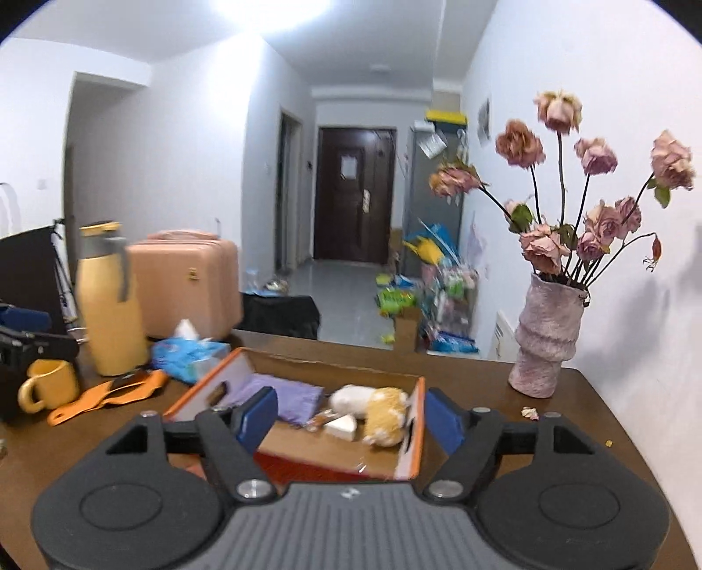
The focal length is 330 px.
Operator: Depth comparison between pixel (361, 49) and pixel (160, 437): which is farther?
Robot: pixel (361, 49)
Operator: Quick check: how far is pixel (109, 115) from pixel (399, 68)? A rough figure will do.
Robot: 3.5 meters
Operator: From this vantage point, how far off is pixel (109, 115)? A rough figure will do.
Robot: 2.5 meters
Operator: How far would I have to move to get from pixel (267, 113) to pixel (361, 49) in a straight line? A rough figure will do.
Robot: 1.2 meters
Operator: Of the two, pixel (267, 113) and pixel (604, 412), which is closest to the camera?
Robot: pixel (604, 412)
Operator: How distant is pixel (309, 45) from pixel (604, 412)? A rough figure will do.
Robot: 3.7 meters
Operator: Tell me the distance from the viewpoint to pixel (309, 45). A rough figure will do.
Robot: 2.5 meters
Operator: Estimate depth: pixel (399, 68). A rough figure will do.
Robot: 3.0 meters
